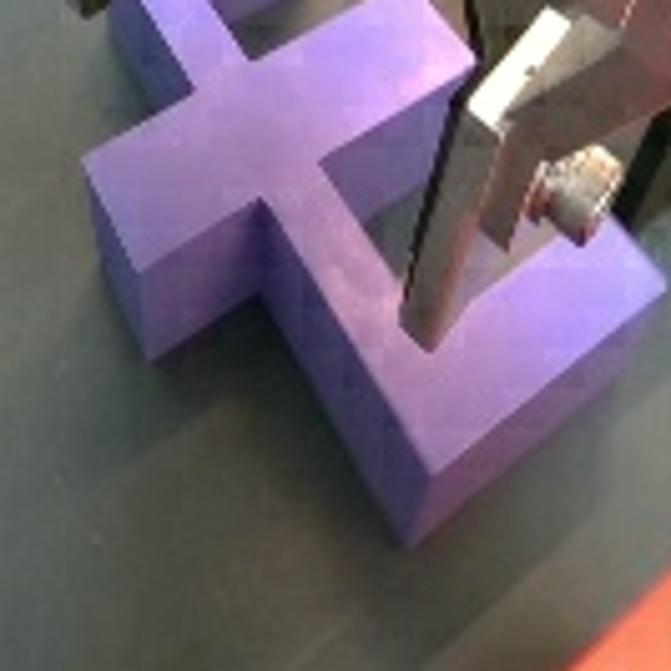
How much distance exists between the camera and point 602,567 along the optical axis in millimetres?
192

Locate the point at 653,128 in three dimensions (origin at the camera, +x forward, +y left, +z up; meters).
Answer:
(0.208, -0.078, 0.039)

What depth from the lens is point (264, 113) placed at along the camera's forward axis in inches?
7.75

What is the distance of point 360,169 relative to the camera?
0.21 metres

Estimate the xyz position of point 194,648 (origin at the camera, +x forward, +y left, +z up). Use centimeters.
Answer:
(17.0, 3.1, -5.1)

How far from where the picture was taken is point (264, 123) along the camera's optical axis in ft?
0.64

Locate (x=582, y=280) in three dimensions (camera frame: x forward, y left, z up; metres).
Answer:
(0.186, -0.054, 0.010)

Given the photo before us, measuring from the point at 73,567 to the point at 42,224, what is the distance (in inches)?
3.01

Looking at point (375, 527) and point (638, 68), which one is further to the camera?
point (375, 527)

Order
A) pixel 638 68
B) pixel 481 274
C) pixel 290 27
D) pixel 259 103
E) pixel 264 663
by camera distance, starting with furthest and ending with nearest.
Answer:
1. pixel 290 27
2. pixel 481 274
3. pixel 259 103
4. pixel 264 663
5. pixel 638 68

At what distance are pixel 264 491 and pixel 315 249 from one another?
0.04 metres

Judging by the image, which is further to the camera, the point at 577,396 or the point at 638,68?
the point at 577,396

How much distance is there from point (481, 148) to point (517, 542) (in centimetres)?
9.4

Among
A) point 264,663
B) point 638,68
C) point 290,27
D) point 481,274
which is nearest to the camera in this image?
point 638,68

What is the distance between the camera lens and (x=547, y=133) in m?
0.11

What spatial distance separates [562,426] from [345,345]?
63 mm

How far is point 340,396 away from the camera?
0.19 meters

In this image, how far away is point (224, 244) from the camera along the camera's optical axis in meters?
0.19

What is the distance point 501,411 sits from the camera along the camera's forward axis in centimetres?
17.0

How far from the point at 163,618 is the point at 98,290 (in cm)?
6.9

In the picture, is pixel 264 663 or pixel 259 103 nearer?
pixel 264 663

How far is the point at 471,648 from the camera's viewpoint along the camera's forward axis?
7.06 inches
